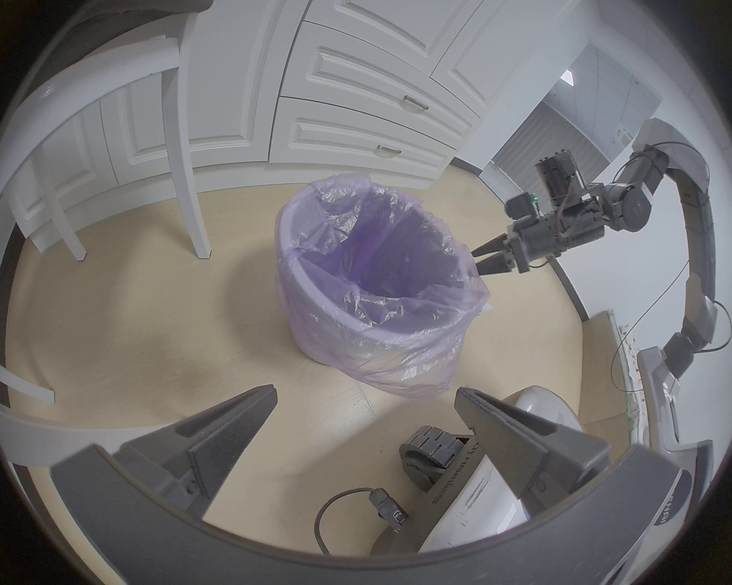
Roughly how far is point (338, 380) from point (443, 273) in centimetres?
25.8

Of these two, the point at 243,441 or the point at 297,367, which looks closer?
the point at 243,441

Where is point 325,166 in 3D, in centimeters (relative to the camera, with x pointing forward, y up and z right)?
(56.0, 40.7, -12.8)

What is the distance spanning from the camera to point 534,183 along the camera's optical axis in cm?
415.9

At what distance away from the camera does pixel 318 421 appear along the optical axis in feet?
0.96

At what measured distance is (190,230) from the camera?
0.28 m

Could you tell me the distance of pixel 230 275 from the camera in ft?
1.15

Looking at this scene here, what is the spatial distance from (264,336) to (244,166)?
1.475ft

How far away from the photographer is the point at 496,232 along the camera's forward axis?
3.745 feet

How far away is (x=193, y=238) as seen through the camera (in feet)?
0.96

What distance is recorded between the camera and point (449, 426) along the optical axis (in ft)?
1.23

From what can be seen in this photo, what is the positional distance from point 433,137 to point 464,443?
2.991 feet

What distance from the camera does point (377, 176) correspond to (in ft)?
2.32

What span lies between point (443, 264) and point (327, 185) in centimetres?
17.8

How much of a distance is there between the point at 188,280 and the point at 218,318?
10.9cm

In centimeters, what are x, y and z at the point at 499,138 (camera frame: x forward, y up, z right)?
(149.9, 163.8, 142.2)

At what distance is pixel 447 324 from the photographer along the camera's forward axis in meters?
0.18

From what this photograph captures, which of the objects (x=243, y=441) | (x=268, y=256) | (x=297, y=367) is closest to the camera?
(x=243, y=441)

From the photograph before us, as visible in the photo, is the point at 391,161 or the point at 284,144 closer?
the point at 284,144

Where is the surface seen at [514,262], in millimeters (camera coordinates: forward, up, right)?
(219, 40, 195)

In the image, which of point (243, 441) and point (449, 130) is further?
point (449, 130)

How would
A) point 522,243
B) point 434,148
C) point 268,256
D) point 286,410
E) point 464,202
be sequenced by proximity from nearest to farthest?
1. point 522,243
2. point 286,410
3. point 268,256
4. point 434,148
5. point 464,202

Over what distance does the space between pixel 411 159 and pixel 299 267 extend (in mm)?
767
